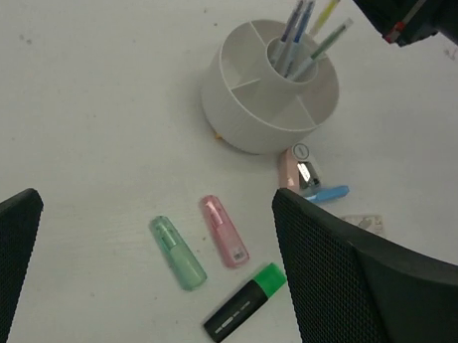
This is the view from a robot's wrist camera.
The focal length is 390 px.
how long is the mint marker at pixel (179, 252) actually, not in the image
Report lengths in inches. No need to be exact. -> I'd put the mint marker at pixel (179, 252) at 3 inches.
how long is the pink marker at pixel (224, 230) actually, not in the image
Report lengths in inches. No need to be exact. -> I'd put the pink marker at pixel (224, 230) at 3 inches.
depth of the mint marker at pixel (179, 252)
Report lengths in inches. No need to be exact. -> Approximately 16 inches.
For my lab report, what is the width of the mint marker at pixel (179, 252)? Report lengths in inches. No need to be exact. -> Just about 1 inch.
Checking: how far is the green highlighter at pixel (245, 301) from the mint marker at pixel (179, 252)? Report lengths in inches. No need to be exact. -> 3 inches
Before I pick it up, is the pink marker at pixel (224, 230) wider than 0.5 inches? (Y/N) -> Y
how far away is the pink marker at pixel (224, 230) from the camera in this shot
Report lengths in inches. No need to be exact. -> About 17 inches.
